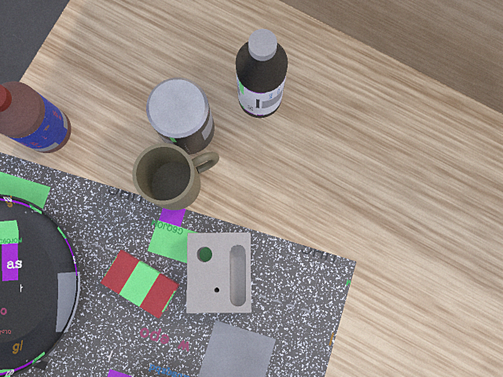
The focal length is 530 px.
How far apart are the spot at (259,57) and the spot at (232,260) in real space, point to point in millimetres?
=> Approximately 271 mm.
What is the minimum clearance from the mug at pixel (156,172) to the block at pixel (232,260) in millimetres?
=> Approximately 35 mm.
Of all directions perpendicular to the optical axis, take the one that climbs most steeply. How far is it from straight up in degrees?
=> Approximately 83°.
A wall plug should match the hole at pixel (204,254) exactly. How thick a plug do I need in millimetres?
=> Approximately 20 mm.
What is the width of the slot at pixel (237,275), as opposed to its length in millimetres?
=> Approximately 20 mm.
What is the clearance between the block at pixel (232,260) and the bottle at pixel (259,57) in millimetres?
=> Approximately 160 mm.
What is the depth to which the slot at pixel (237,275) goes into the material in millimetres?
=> Approximately 20 mm.
